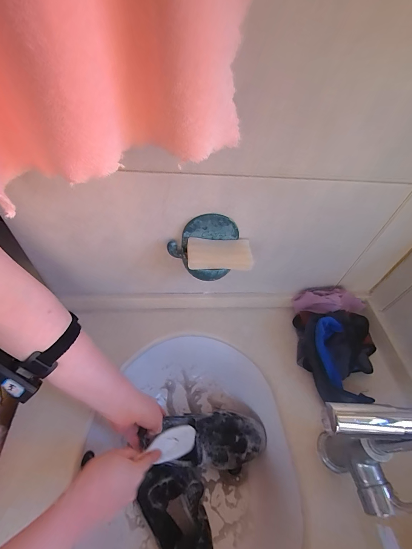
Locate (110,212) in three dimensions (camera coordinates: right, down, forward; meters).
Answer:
(-0.140, -0.091, 0.382)

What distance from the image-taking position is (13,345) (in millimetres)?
327

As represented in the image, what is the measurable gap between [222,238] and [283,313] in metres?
0.259

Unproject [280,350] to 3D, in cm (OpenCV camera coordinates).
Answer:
(15.1, 15.4, 52.7)

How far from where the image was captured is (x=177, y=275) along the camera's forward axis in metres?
0.497

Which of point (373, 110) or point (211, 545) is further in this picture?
point (211, 545)

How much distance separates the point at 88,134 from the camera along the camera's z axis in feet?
0.612

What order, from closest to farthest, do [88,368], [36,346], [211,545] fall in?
1. [36,346]
2. [88,368]
3. [211,545]

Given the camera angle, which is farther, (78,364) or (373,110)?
(78,364)

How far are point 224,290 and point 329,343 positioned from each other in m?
0.219

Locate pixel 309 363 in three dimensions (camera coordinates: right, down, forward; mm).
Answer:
(195, 169, 490)

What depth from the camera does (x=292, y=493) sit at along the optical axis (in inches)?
19.76

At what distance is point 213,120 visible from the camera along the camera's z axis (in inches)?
7.59

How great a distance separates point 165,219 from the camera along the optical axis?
398 mm

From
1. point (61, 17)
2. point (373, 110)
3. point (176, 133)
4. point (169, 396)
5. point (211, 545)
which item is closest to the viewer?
point (61, 17)

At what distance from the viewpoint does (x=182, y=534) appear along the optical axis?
0.446 meters

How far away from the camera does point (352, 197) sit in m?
0.379

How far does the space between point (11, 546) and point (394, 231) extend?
2.183ft

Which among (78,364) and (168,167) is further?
(78,364)

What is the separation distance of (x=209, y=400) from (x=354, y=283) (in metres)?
0.428

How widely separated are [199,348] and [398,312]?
0.404 metres

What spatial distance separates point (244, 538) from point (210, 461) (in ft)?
0.442

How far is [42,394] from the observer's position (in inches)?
16.68
